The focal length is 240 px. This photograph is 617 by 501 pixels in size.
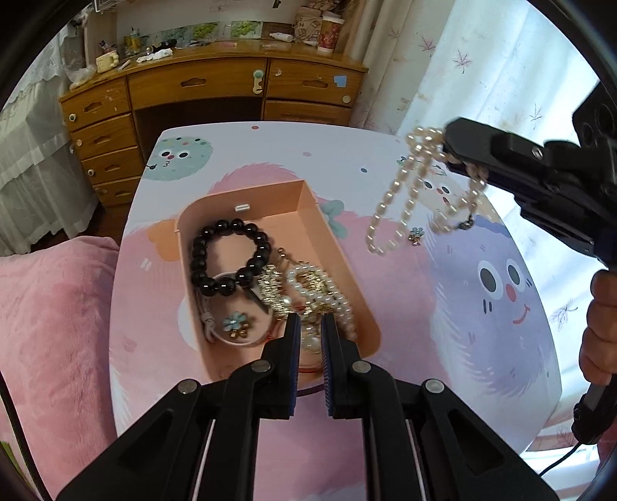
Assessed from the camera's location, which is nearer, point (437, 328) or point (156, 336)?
point (156, 336)

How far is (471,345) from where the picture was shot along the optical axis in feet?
0.742

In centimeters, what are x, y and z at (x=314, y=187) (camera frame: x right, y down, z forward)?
(0.9, -9.7, 30.2)

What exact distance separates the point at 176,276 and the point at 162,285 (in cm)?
1.7

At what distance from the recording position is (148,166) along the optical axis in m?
0.271

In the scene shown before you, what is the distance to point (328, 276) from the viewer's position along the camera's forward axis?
0.749 ft

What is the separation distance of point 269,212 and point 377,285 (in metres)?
0.141

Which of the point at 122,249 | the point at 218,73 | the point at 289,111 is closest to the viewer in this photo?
the point at 122,249

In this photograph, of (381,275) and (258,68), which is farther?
(258,68)

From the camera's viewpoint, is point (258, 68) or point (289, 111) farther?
point (289, 111)

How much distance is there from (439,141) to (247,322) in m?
0.187

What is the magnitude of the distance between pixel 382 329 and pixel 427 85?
58.6 centimetres

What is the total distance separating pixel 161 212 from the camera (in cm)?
24.0

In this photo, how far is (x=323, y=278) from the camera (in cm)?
22.1

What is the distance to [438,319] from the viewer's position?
0.776 feet

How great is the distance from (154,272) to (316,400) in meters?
0.195

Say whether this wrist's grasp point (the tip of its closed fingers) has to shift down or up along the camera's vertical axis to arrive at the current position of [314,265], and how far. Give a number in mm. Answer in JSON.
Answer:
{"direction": "up", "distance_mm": 31}

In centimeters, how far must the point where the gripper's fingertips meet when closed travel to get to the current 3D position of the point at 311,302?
6.6

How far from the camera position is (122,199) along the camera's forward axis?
0.866m

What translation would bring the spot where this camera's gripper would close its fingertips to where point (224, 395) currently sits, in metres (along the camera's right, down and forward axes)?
(-0.024, 0.005, -0.071)

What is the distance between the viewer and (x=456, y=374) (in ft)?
0.671

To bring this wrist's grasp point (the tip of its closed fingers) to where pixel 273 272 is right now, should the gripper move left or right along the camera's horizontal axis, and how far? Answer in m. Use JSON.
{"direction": "left", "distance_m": 0.029}

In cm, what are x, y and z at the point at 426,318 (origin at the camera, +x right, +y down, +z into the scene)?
(13.2, 6.3, 23.4)

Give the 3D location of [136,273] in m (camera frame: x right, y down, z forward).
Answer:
(-0.176, 0.012, 0.198)

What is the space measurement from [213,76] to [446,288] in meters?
0.851

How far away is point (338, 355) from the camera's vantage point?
0.087 m

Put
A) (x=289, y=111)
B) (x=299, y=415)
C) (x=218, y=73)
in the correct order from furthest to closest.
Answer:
(x=289, y=111)
(x=218, y=73)
(x=299, y=415)
